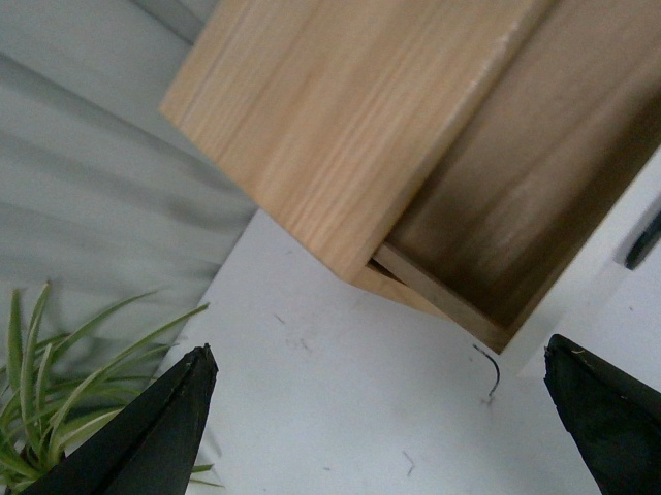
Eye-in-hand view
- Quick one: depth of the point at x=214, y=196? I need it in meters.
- 0.505 meters.
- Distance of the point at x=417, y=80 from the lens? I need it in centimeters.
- 19.4 centimeters.
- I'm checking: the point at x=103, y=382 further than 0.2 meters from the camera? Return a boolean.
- True
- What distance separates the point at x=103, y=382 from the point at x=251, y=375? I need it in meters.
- 0.194 meters.
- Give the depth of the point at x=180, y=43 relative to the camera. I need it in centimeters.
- 37.7 centimeters.
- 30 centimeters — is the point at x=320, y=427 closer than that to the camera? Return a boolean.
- False
